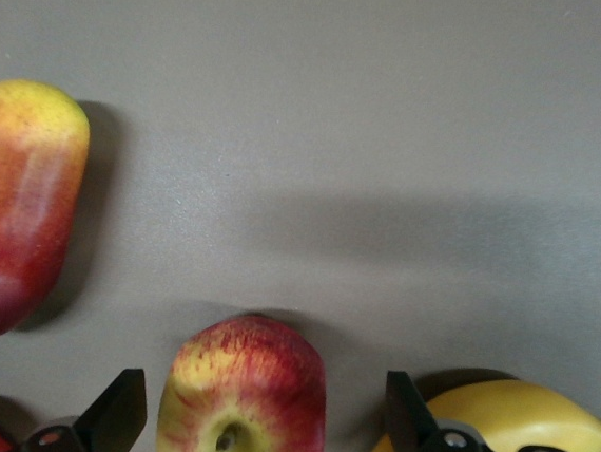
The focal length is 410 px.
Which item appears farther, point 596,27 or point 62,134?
point 596,27

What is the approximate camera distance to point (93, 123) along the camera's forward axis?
0.650 feet

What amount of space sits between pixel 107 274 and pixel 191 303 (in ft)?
0.15

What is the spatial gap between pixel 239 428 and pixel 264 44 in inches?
6.51

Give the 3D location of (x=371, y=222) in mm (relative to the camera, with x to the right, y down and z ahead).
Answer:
(34, -2, 195)

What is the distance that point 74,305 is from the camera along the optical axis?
201 millimetres

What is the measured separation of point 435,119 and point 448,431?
136mm

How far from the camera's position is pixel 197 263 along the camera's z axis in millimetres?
198

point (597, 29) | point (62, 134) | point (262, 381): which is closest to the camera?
point (262, 381)

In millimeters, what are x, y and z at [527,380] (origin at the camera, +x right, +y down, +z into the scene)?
(109, 74, 194)

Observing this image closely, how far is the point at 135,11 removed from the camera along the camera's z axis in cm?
19.6

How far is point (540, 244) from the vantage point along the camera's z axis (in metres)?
0.19

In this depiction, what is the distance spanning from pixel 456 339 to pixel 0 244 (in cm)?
19.9

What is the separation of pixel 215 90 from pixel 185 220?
0.06m

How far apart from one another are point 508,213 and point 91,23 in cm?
21.9

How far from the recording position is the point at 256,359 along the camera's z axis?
0.463 feet

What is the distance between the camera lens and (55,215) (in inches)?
6.55

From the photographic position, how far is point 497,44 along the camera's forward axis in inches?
7.53

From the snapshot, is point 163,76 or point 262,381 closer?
point 262,381

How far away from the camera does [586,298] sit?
0.19m

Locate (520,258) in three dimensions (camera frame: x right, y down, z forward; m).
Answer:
(0.103, 0.015, 0.193)

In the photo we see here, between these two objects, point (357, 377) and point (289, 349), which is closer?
point (289, 349)

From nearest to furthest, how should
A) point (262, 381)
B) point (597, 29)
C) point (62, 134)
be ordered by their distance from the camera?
point (262, 381) < point (62, 134) < point (597, 29)
